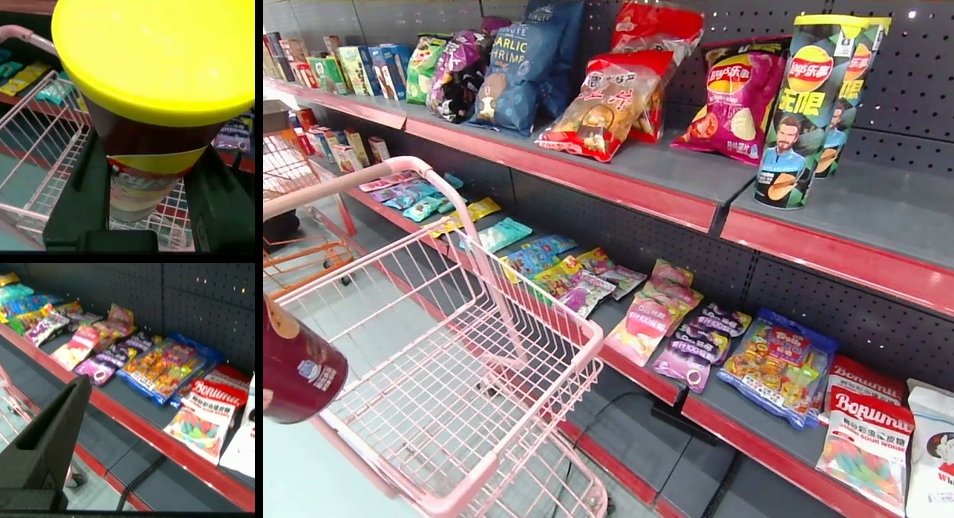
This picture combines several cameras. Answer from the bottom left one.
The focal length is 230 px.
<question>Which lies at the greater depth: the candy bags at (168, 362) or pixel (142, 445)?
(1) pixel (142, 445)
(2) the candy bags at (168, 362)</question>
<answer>1</answer>
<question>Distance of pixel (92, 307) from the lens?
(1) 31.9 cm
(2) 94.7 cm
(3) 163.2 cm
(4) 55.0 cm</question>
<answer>2</answer>
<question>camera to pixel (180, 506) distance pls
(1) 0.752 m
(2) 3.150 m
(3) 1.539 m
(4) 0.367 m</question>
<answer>1</answer>
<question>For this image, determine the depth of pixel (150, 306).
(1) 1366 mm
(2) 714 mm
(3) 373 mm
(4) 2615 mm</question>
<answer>2</answer>
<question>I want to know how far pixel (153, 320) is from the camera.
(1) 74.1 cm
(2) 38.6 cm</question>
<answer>1</answer>
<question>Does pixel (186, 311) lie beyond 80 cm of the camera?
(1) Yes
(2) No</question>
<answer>2</answer>
